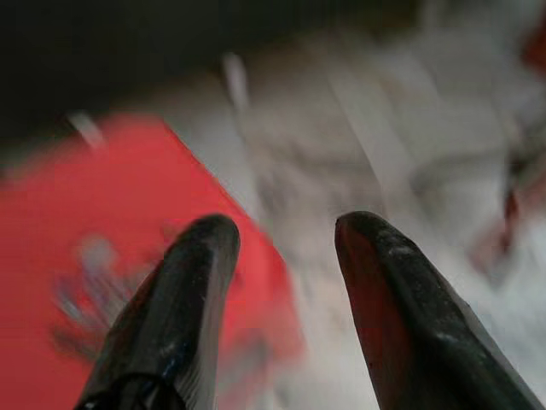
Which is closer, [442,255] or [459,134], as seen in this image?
[442,255]

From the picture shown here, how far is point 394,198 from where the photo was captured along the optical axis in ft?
2.844

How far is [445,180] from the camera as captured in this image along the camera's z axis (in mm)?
889

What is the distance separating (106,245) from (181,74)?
1.942 ft

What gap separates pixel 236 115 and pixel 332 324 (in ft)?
2.059

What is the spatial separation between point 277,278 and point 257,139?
0.683 m

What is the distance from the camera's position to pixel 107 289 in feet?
0.977

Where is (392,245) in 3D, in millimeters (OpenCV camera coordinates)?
(25, 9, 71)

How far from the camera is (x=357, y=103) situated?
1018mm

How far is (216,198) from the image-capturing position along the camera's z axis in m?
0.346

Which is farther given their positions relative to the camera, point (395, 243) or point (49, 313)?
point (49, 313)

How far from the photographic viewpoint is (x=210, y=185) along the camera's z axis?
0.355 m

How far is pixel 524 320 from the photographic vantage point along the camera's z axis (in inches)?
28.43

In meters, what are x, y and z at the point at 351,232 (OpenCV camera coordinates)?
(0.020, 0.008, 0.088)

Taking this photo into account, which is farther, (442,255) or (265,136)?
(265,136)

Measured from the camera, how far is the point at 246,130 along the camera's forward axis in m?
0.978

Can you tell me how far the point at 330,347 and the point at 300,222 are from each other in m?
0.289
